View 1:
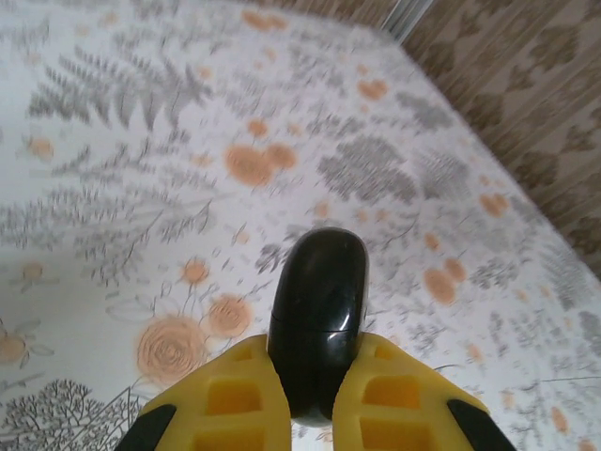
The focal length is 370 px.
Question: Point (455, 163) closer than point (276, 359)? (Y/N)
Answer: N

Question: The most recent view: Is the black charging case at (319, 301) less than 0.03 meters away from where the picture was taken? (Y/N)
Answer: N

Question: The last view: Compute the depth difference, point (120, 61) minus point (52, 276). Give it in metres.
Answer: 0.118 meters

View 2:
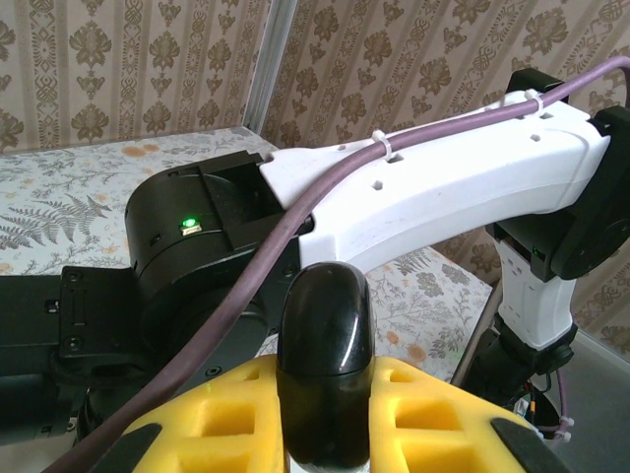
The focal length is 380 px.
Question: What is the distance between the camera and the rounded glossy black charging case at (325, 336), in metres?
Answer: 0.075 meters

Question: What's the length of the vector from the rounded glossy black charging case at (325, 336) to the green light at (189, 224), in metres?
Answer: 0.092 meters

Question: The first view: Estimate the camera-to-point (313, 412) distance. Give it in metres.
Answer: 0.079 meters

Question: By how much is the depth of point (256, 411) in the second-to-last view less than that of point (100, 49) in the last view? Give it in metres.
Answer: 0.577 meters

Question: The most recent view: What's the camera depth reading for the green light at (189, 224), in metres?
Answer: 0.148 meters

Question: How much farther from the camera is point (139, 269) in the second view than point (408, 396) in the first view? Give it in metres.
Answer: 0.079 meters

